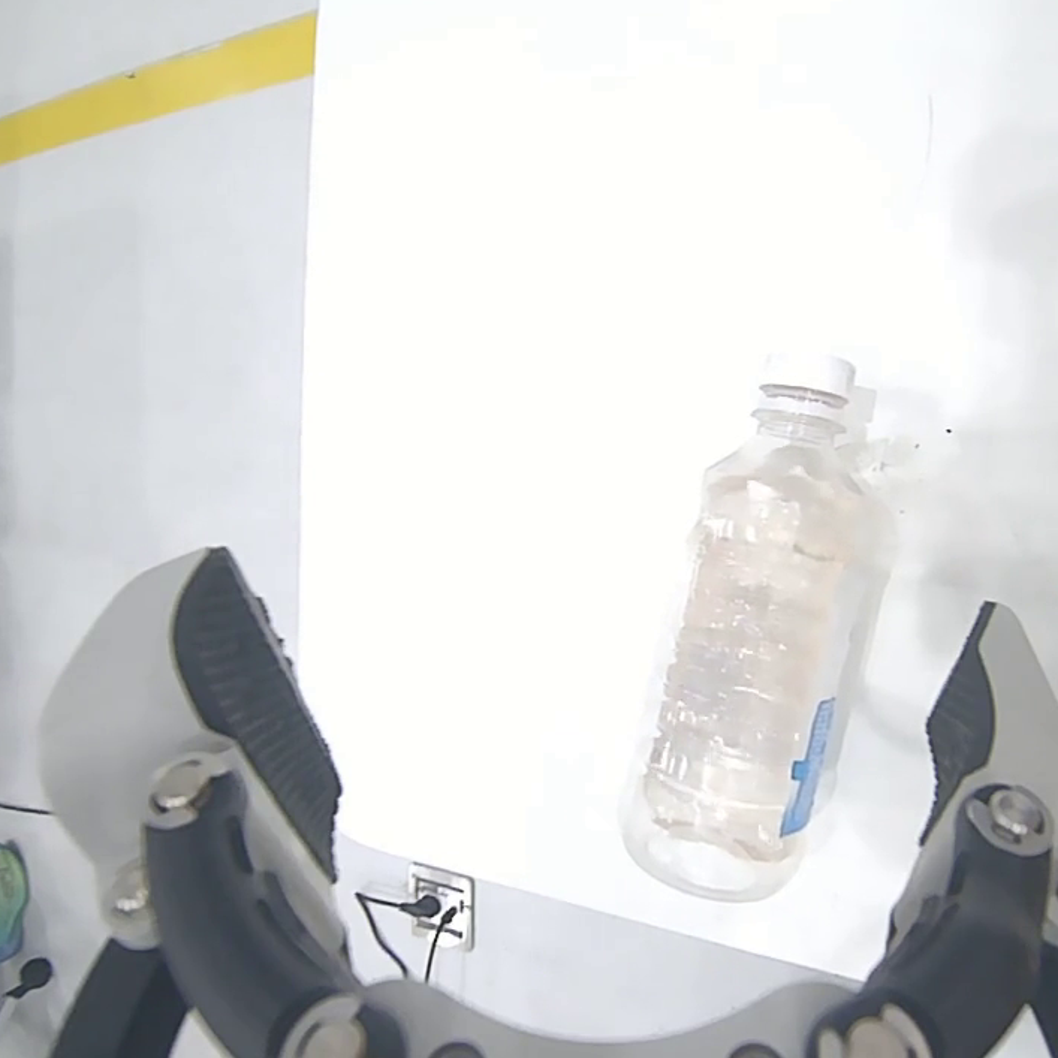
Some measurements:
Query: Does a leftward nudge carry the bottle at (722, 799) toward the centre or away from the centre of the image?
Result: toward the centre
Query: If this photo were placed immediately to the right of another photo, would the bottle at (722, 799) be closer to the join than to this photo's outer edge?
Result: no
